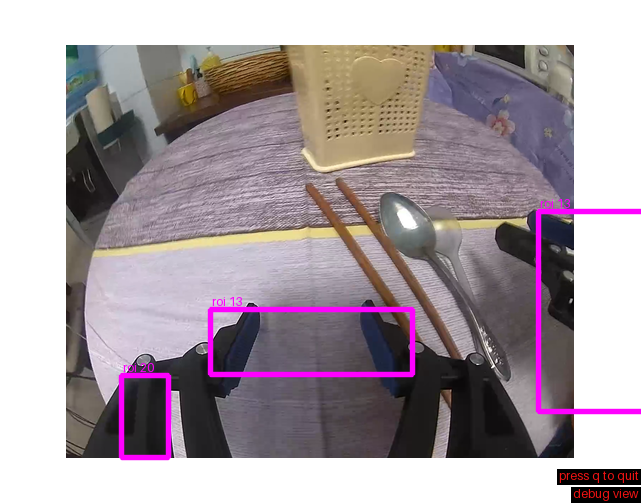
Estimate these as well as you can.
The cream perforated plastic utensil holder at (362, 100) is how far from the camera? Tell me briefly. The depth is 16.5 centimetres.
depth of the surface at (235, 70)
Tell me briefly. It's roughly 51.1 centimetres from the lens.
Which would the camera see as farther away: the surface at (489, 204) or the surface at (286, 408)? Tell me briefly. The surface at (489, 204) is farther.
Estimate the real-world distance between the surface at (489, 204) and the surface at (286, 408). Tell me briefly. It comes to 26.0 centimetres.
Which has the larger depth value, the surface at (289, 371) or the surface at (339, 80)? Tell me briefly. The surface at (339, 80) is the farther one.
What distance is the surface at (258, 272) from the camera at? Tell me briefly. 14.8 centimetres from the camera.
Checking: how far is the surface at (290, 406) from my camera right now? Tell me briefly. I'd say 9.5 centimetres.
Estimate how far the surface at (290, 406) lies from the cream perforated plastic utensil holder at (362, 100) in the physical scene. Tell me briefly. The distance is about 23.9 centimetres.
